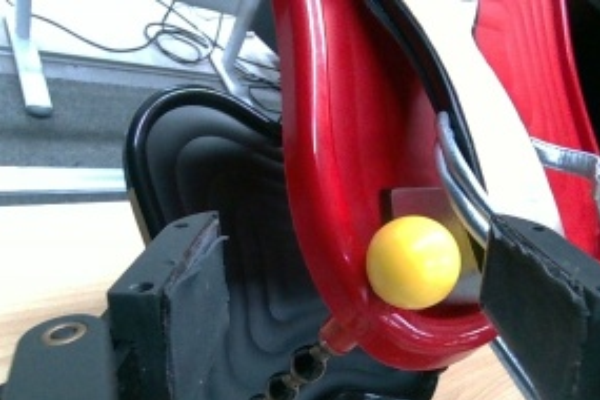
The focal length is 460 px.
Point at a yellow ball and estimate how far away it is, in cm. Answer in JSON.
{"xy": [411, 251], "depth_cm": 14.6}
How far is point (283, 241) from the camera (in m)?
0.40
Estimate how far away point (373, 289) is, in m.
0.16
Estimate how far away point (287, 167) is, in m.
0.17
